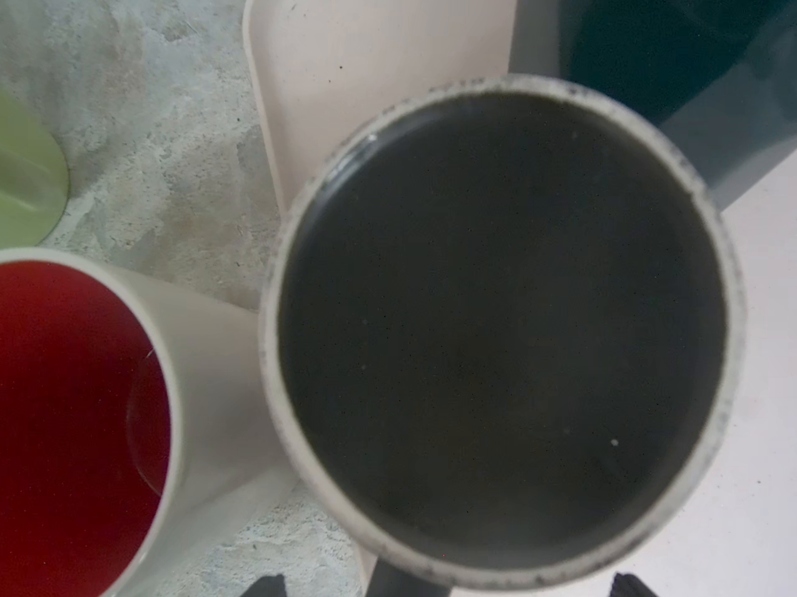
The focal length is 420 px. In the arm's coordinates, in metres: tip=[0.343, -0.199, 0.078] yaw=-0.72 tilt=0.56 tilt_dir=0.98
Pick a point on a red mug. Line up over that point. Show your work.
Red mug: at (17, 442)
Spot straight below the gripper: (451, 587)
Offset right in the picture ≈ -0.132 m
Offset up in the picture ≈ 0.028 m
Picture right, in the arm's axes = (cos(yaw), sin(yaw)) = (cos(-0.72), sin(-0.72)) = (0.752, -0.659)
Picture up, in the arm's axes = (-sin(yaw), cos(yaw)) = (0.659, 0.752)
Move = offset right × picture right + offset up × picture up = -0.132 × (0.752, -0.659) + 0.028 × (0.659, 0.752) = (-0.081, 0.108) m
Goal = tip + move = (0.343, -0.199) + (-0.081, 0.108) = (0.262, -0.091) m
Distance to move = √((-0.081)² + 0.108²) = 0.135 m
Lined up already (within 0.02 m)? 0.135 ≥ 0.02, so no
